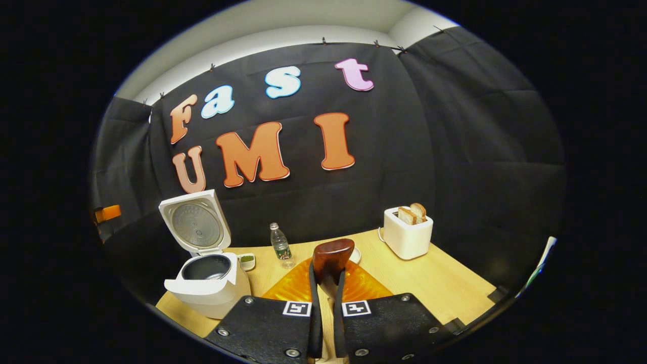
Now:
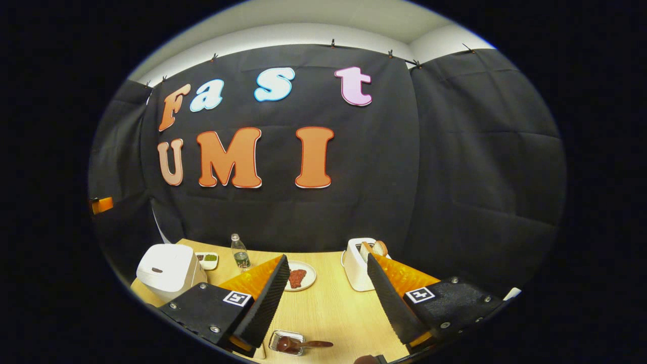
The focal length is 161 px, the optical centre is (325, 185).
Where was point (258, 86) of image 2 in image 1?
[267, 85]
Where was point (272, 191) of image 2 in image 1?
[300, 179]
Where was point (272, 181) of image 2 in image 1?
[299, 169]
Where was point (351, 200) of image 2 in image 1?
[377, 176]
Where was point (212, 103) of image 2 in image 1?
[224, 107]
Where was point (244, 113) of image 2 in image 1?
[260, 111]
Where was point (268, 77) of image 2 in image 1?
[275, 76]
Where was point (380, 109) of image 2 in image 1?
[383, 91]
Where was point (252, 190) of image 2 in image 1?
[281, 181]
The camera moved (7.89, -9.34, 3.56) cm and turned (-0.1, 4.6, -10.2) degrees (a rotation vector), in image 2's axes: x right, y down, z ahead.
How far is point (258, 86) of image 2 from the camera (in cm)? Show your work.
In image 1: (267, 85)
Lens distortion: too large to triangulate
Depth ≈ 57.6 cm
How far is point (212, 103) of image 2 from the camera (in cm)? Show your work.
In image 1: (224, 107)
Lens distortion: too large to triangulate
Depth ≈ 55.5 cm
